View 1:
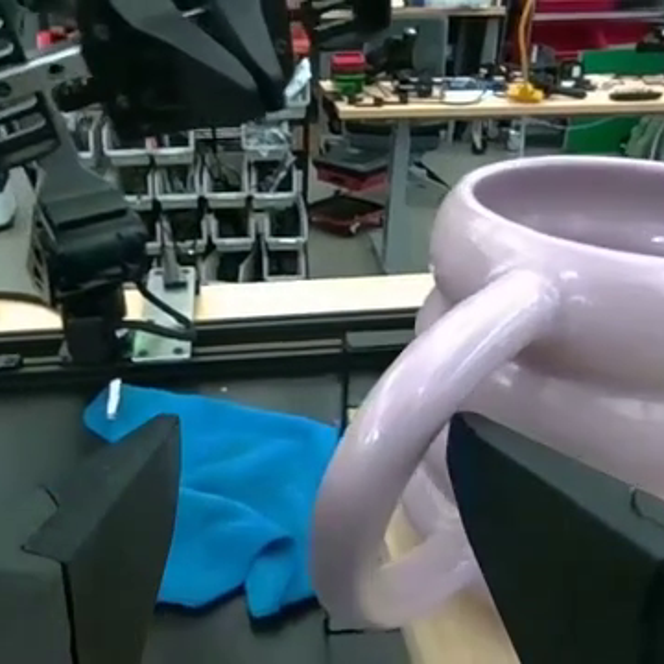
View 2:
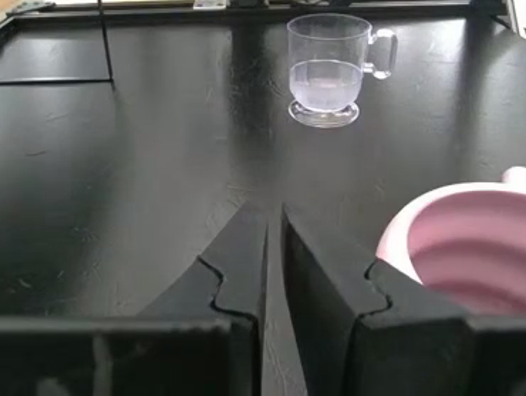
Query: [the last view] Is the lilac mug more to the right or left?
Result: Right
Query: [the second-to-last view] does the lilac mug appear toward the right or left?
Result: Right
